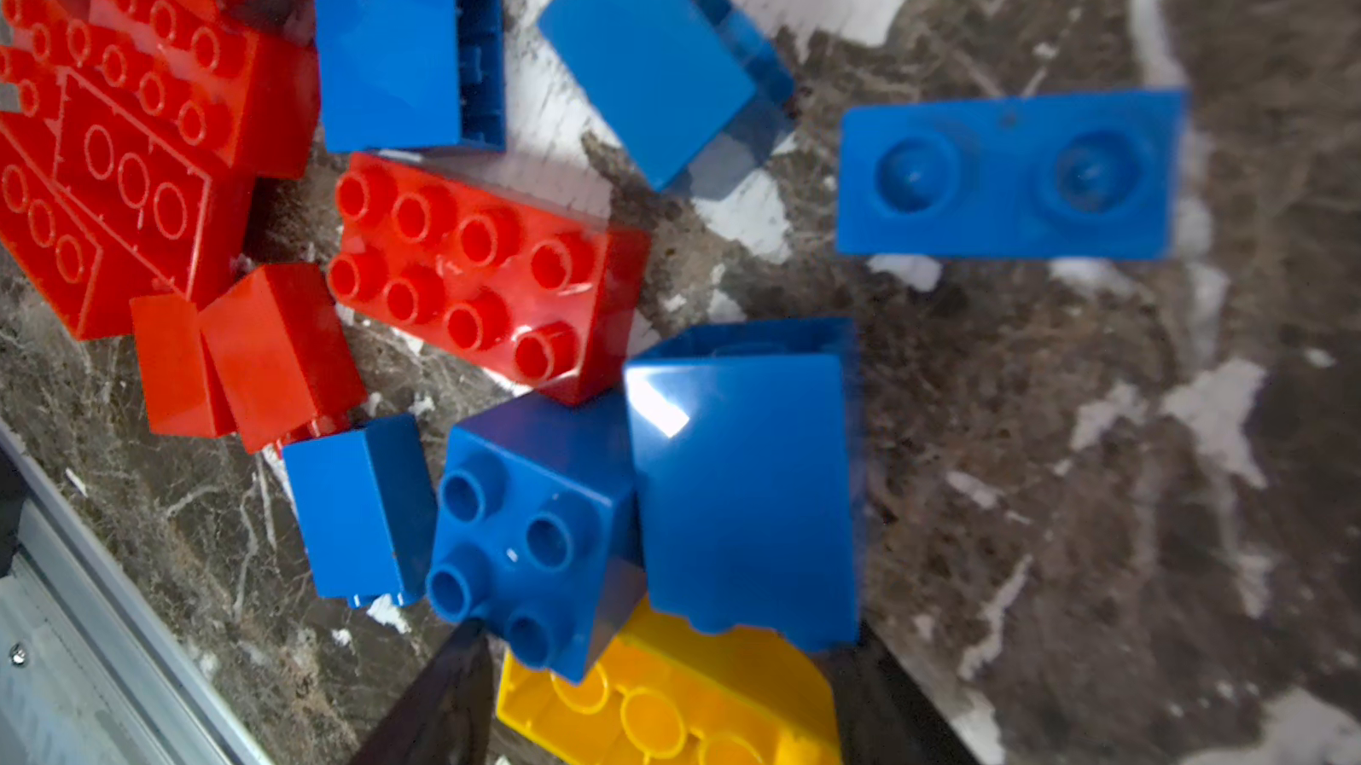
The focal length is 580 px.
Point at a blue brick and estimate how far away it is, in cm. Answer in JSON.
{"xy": [408, 33], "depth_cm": 11.6}
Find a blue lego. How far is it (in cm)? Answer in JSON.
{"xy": [999, 179], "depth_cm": 6.1}
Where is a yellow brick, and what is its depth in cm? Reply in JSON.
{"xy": [698, 722], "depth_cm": 10.6}
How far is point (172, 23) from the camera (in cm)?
13.6
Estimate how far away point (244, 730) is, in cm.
19.9
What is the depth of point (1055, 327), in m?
0.093
